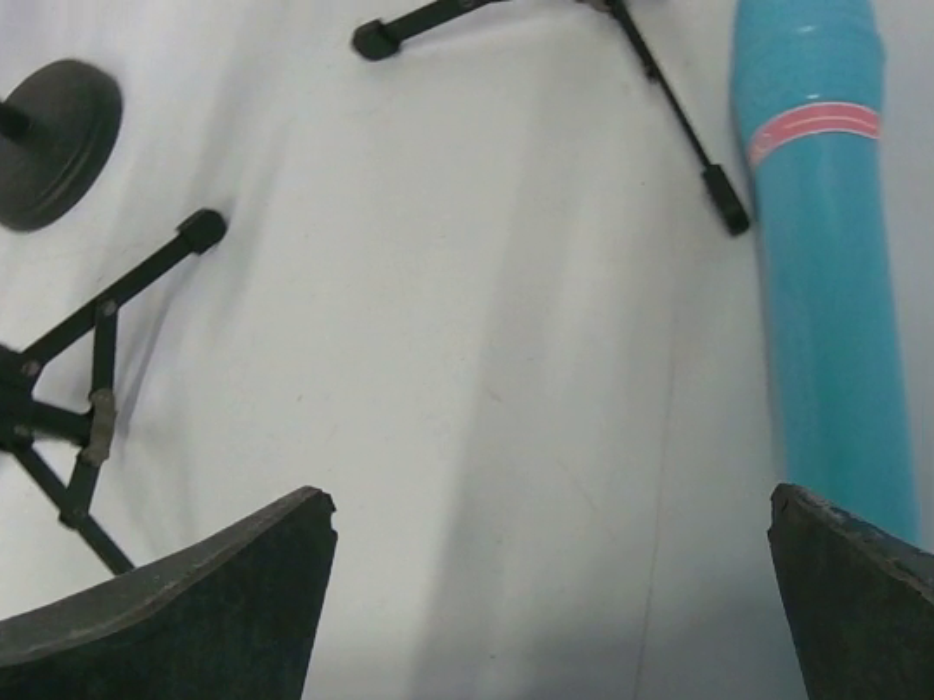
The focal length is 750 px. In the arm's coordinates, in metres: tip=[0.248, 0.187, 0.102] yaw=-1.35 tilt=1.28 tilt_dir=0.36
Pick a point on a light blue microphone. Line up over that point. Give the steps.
Light blue microphone: at (810, 51)
Going straight down, the gripper lands at: (679, 570)
Offset right in the picture ≈ 0.061 m
Offset up in the picture ≈ 0.135 m
Picture right, in the arm's axes = (cos(yaw), sin(yaw)) = (cos(-1.35), sin(-1.35)) = (0.219, -0.976)
Picture up, in the arm's axes = (-sin(yaw), cos(yaw)) = (0.976, 0.219)
Move = offset right × picture right + offset up × picture up = 0.061 × (0.219, -0.976) + 0.135 × (0.976, 0.219) = (0.145, -0.030) m
Target = tip + move = (0.248, 0.187) + (0.145, -0.030) = (0.393, 0.157) m
Length of the move = √(0.145² + (-0.030)²) = 0.148 m
Lined up already (within 0.02 m)? 0.148 ≥ 0.02, so no
